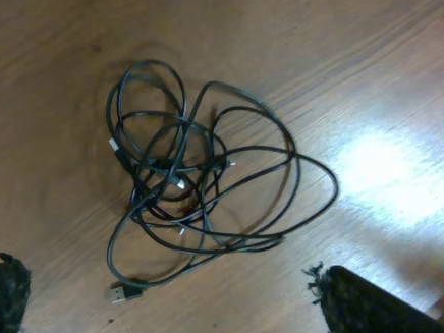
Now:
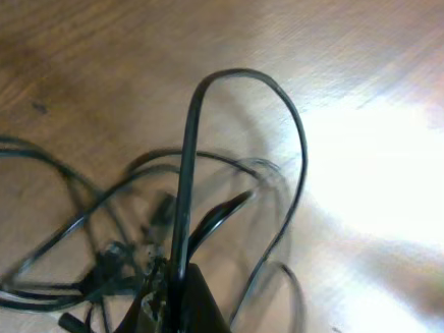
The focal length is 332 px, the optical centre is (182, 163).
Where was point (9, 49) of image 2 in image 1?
[82, 10]
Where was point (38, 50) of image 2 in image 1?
[99, 12]
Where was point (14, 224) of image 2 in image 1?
[71, 126]
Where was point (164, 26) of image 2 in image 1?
[183, 3]
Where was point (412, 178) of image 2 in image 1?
[387, 139]
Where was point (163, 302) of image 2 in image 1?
on the gripper
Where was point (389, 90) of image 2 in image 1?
[360, 62]
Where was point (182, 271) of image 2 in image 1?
on the gripper
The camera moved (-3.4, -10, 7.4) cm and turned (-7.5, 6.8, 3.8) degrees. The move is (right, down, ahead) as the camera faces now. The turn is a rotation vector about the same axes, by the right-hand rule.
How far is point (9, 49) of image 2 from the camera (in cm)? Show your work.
In image 1: (82, 10)
Lens distortion: small
Corrected for the turn = (82, 10) rotated by (7.5, -6.8, -3.8) degrees = (15, -46)
Parallax in y = -46 - 49 = -95 px
Pixels from centre = -46 - 163 = -209 px
Depth = (focal length * move down - pixels from centre * move ahead) / parallax = (332 * (-10) - (-209) * 7.4) / (-95) = (-3320 - (-1546.6)) / (-95) = -1773.4 / (-95) = 18.7 cm
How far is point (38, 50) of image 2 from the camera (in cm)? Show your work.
In image 1: (99, 12)
Lens distortion: small
Corrected for the turn = (99, 12) rotated by (7.5, -6.8, -3.8) degrees = (35, -44)
Parallax in y = -44 - 50 = -94 px
Pixels from centre = -44 - 163 = -207 px
Depth = (focal length * move down - pixels from centre * move ahead) / parallax = (332 * (-10) - (-207) * 7.4) / (-94) = (-3320 - (-1531.8)) / (-94) = -1788.2 / (-94) = 19.0 cm
